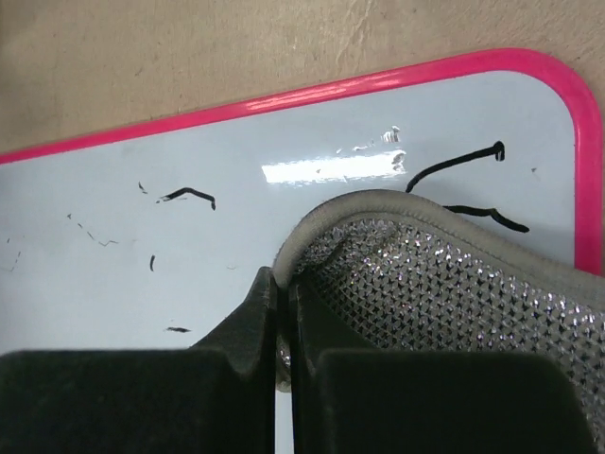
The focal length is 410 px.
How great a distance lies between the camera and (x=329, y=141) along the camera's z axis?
0.141m

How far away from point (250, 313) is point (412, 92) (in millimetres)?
81

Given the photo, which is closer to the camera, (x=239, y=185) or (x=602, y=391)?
(x=602, y=391)

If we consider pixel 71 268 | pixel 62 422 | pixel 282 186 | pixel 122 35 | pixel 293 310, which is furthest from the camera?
pixel 71 268

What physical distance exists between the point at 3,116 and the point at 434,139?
254mm

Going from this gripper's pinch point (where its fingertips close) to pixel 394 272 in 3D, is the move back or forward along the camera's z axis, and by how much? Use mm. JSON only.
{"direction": "back", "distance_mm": 19}

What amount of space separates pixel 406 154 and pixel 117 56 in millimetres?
141

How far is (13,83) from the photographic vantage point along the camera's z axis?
231 millimetres

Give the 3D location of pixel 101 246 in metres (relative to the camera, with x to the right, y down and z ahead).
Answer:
(-0.106, 0.010, 0.212)

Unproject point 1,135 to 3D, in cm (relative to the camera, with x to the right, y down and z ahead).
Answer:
(-18.7, -5.7, 24.7)

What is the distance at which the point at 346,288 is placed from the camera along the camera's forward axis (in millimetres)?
137

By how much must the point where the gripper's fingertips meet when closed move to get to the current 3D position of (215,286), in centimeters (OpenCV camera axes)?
(-3.1, -0.3, 3.0)

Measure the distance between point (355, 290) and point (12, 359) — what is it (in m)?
0.111

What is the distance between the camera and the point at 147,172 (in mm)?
185

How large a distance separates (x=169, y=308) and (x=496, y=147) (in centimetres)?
15.4

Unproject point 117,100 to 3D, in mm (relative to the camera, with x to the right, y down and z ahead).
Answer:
(-87, -59, 189)

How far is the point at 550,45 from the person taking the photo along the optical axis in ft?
0.357

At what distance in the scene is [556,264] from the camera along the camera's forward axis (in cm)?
11.1

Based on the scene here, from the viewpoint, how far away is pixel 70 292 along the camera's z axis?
0.770 feet

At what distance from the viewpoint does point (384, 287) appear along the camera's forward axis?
13.0cm

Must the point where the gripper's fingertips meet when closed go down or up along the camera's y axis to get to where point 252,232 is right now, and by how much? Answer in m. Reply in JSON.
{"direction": "up", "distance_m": 0.026}

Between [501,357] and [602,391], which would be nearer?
[501,357]

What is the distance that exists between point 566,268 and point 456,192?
3.5 cm

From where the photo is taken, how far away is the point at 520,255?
0.112 metres

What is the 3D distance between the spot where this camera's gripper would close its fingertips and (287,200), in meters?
0.038

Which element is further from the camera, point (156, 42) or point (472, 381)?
point (156, 42)

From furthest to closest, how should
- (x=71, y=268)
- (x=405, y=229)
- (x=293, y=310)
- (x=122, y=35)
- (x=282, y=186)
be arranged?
(x=71, y=268) > (x=122, y=35) > (x=282, y=186) > (x=405, y=229) > (x=293, y=310)
